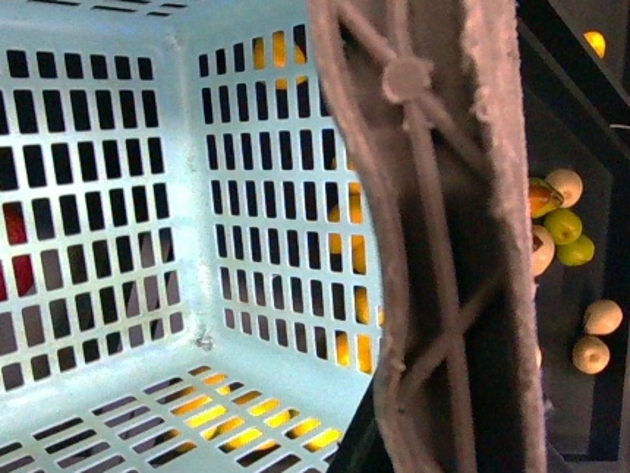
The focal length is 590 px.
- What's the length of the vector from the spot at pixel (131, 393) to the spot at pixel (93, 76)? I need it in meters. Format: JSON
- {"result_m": 0.173}
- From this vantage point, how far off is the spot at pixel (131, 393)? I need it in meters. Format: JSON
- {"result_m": 0.340}
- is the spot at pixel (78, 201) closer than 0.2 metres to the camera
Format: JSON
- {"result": false}
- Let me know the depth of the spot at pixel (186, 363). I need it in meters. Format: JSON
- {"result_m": 0.363}
